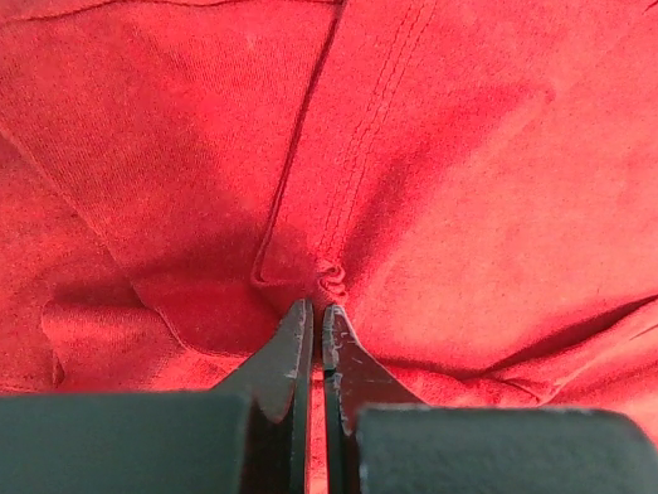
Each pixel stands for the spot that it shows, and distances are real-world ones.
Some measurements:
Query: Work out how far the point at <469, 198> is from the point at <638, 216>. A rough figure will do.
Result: 10 cm
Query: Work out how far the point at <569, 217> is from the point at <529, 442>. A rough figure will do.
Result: 20 cm
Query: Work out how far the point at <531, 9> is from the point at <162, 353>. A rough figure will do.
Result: 16 cm
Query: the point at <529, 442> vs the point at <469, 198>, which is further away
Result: the point at <469, 198>
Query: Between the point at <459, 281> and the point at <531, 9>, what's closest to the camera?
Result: the point at <531, 9>
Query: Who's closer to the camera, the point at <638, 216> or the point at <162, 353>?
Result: the point at <162, 353>
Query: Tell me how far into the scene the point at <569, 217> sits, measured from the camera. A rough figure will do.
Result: 21 cm
